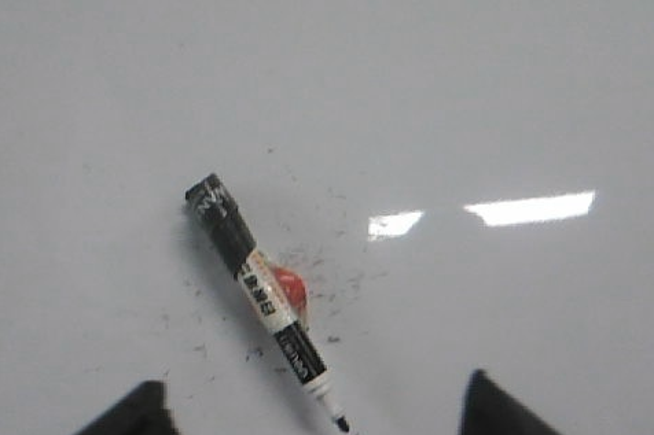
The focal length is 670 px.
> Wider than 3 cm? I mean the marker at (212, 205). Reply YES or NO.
NO
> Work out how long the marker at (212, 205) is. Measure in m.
Tip to tip, the marker at (212, 205) measures about 0.132 m.
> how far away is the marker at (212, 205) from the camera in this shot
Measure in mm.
From the lens, the marker at (212, 205) is about 318 mm away.
